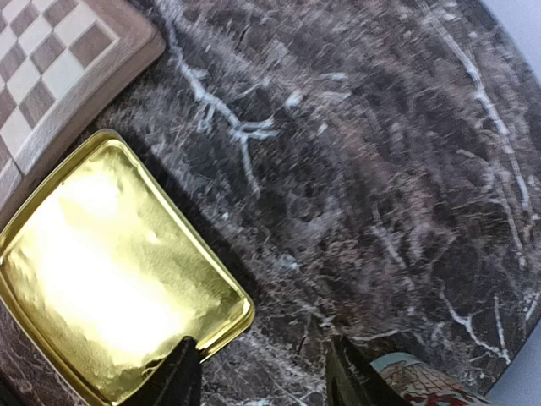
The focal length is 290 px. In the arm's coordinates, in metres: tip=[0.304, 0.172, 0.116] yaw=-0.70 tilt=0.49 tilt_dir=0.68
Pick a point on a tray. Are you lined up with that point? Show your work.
Tray: pixel (110, 277)
Where the gripper would land: (248, 282)
Offset right in the picture ≈ -0.103 m
Offset up in the picture ≈ 0.002 m
Picture right, in the arm's axes = (cos(yaw), sin(yaw)) = (cos(-0.70), sin(-0.70)) = (0.765, -0.644)
Picture up, in the arm's axes = (-sin(yaw), cos(yaw)) = (0.644, 0.765)
Move = offset right × picture right + offset up × picture up = -0.103 × (0.765, -0.644) + 0.002 × (0.644, 0.765) = (-0.078, 0.068) m
Goal = tip + move = (0.304, 0.172) + (-0.078, 0.068) = (0.226, 0.240) m
Length of the move = √((-0.078)² + 0.068²) = 0.103 m
Lined up (within 0.02 m)? 0.103 ≥ 0.02, so no
